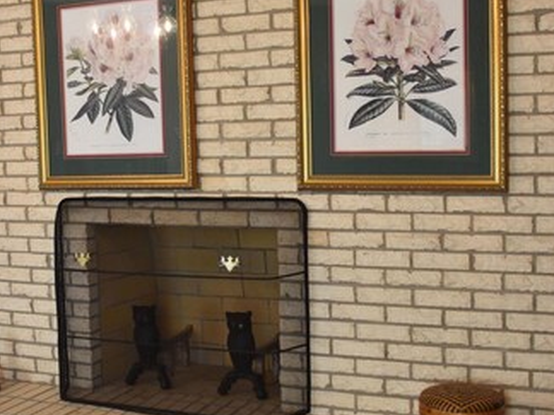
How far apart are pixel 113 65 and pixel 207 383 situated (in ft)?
4.65

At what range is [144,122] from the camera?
3673 mm

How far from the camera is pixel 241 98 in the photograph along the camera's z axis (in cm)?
350

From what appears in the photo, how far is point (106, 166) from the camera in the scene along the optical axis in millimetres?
3768

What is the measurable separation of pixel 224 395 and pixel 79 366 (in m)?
0.69

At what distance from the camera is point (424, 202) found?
3.26m

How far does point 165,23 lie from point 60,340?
144cm

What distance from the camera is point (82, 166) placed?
3816mm

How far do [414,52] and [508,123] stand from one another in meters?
0.42

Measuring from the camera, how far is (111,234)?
3885 millimetres

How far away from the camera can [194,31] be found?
11.7 ft

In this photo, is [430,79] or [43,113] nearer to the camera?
[430,79]

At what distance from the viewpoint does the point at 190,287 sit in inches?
152

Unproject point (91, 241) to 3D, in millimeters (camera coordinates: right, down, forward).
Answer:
(-811, 150, 3826)

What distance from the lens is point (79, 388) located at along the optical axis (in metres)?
3.85

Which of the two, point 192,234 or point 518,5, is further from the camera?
point 192,234

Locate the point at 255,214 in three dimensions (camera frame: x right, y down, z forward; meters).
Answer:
(-0.09, 0.03, 3.48)

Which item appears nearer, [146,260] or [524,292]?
[524,292]

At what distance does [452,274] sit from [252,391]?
3.25 feet

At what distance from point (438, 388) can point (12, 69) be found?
233cm

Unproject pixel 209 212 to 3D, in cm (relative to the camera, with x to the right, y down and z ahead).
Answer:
(-27, 2, 356)
